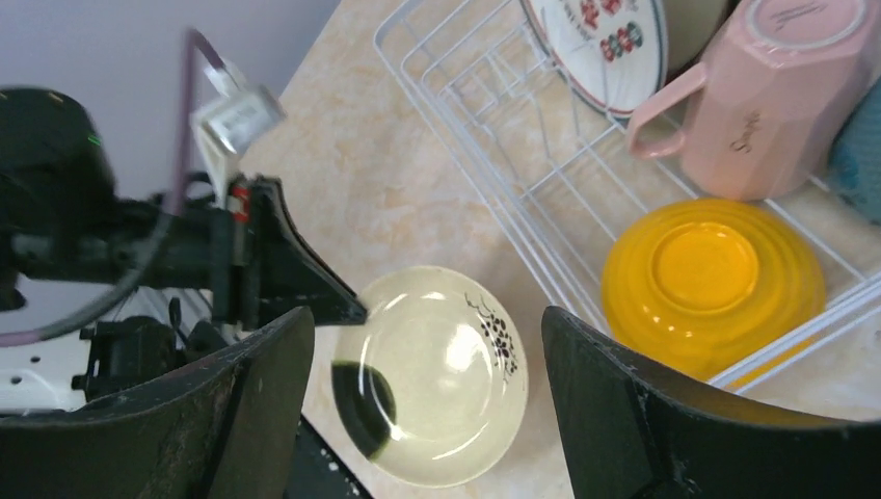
Input: Does the left side of the frame lie nearer to the pink cup than the right side does?
Output: No.
Input: Which way, right or left, should you tell someone standing behind the camera and facing the same way to turn so the yellow bowl at [714, 286] is straight ahead?
Output: Right.
